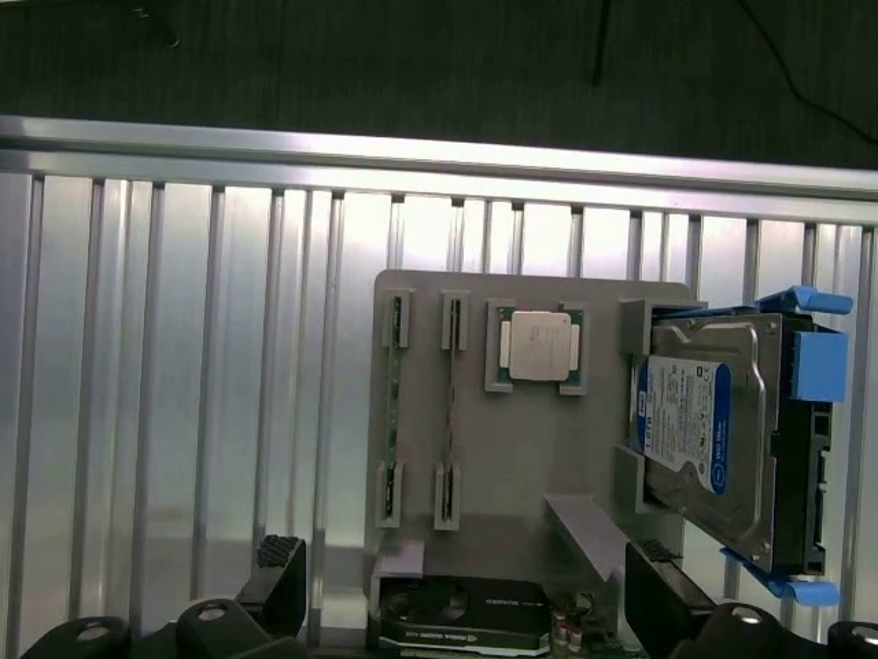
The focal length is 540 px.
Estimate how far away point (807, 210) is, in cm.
36.3
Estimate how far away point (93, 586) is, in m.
0.356
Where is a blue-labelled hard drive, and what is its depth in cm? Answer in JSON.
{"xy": [700, 440], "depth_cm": 25.7}
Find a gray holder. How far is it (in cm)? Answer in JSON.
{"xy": [549, 467], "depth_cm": 35.2}
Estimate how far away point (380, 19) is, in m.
1.216
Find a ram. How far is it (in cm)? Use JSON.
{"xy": [394, 412], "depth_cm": 34.5}
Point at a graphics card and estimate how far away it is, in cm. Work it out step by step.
Location: (467, 600)
Endpoints: (379, 610), (549, 620)
Apparent size = √((549 - 379)² + (620 - 610)²) = 170 px
Physical size ≈ 9.2 cm
Distance from the camera = focal length × physical size / apparent size = 540 × 9.2 / 170 = 29.2 cm
